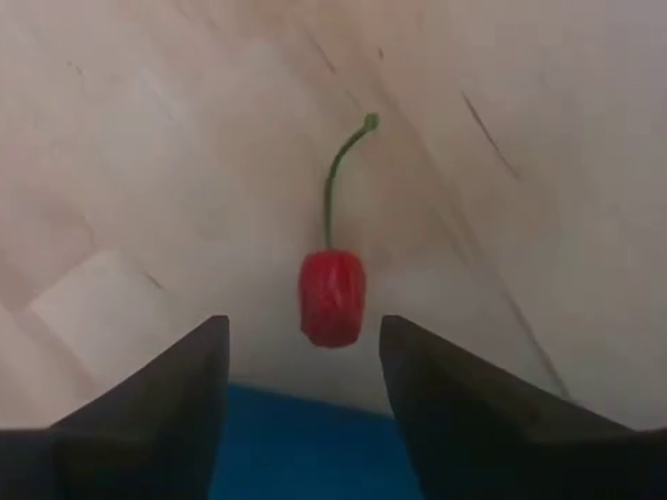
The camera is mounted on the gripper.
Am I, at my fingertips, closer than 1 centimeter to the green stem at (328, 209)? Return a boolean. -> False
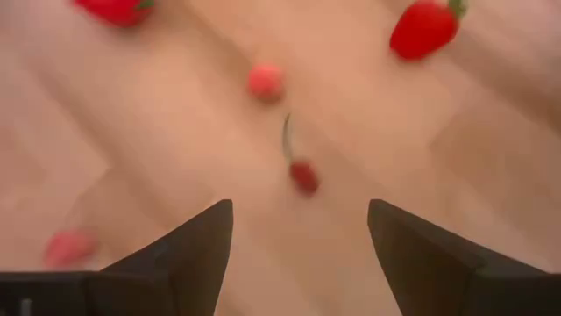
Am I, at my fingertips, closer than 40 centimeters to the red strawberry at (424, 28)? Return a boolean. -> True
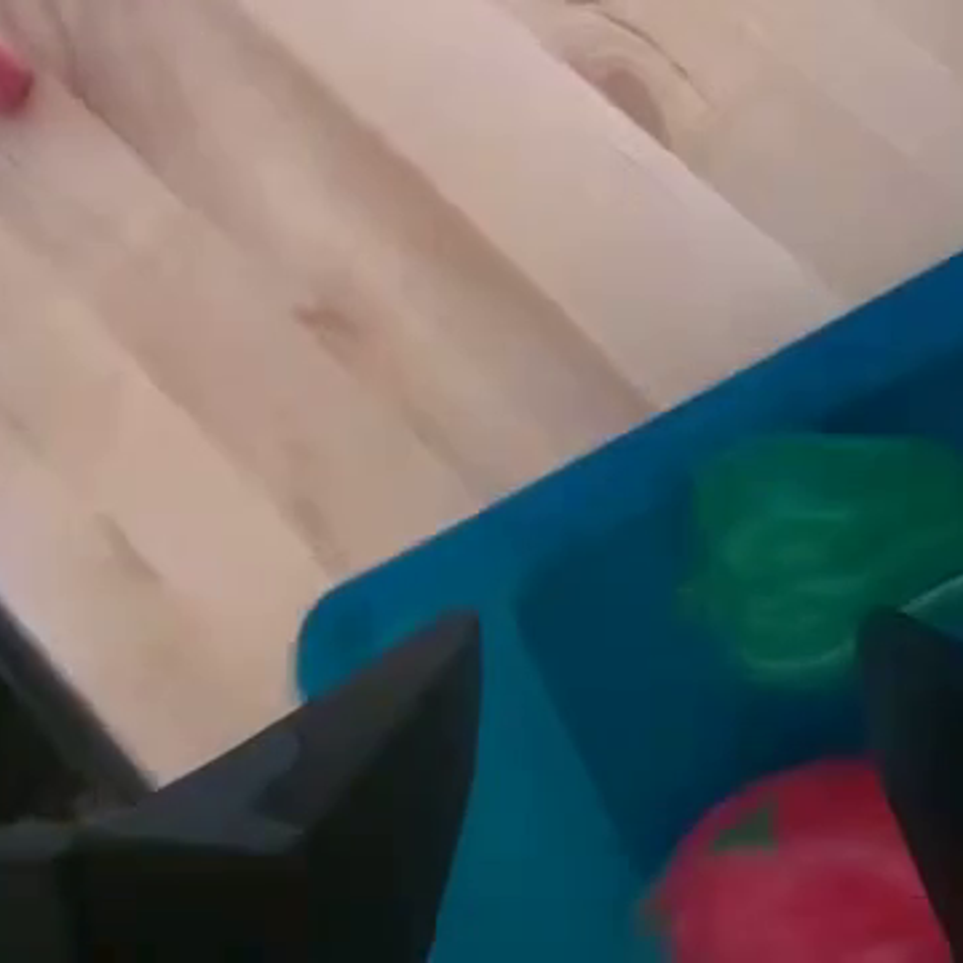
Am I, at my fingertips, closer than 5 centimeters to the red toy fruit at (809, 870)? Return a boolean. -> False
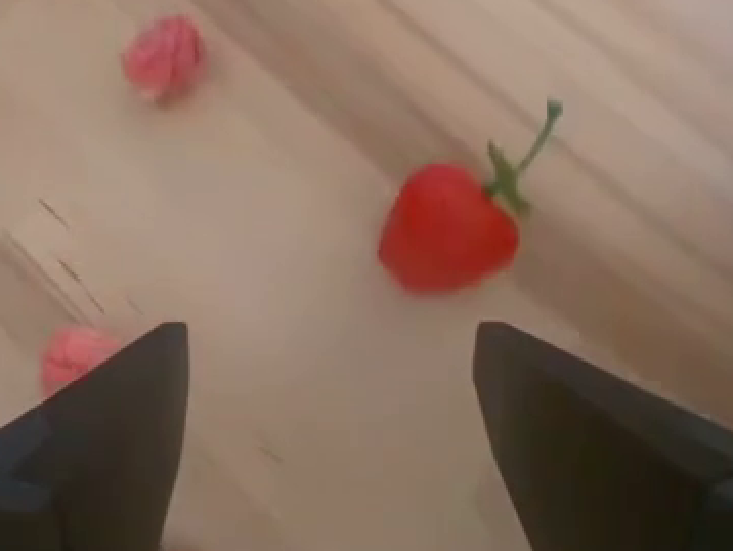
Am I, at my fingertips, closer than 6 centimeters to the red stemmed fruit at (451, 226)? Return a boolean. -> False
